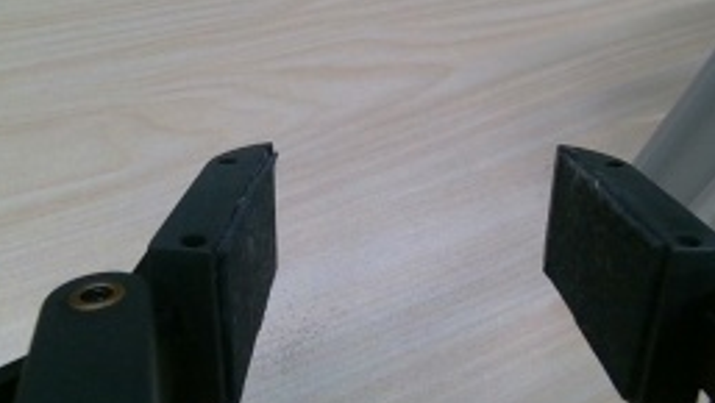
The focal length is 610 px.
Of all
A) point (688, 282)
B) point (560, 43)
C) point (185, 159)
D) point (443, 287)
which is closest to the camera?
point (688, 282)

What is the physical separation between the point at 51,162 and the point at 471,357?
141 millimetres

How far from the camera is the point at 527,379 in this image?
0.161m

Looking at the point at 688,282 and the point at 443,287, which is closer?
the point at 688,282

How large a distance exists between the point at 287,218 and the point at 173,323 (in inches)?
4.30

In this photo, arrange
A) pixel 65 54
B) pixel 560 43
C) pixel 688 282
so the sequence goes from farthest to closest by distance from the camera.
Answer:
1. pixel 560 43
2. pixel 65 54
3. pixel 688 282

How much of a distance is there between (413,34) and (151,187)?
0.125m

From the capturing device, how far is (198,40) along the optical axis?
23.6 centimetres

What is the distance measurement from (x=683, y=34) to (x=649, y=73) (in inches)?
1.63

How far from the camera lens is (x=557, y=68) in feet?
0.813

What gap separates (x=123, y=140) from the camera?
201 mm

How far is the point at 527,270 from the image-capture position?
0.602 feet

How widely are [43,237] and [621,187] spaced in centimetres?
15.5

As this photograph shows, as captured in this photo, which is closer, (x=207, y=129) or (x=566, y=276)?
(x=566, y=276)

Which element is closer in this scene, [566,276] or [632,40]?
[566,276]

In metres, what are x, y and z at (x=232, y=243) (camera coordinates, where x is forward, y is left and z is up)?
(0.081, 0.017, -0.006)

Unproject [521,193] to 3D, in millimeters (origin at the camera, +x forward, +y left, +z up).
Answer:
(202, -56, 3)

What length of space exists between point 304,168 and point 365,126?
30 millimetres

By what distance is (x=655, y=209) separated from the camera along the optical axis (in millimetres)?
85

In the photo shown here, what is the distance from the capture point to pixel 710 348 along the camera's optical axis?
76mm

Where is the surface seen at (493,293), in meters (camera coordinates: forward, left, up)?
(0.177, -0.040, -0.027)

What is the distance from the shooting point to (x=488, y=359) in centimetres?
16.4

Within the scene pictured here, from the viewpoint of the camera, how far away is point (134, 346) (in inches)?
2.55
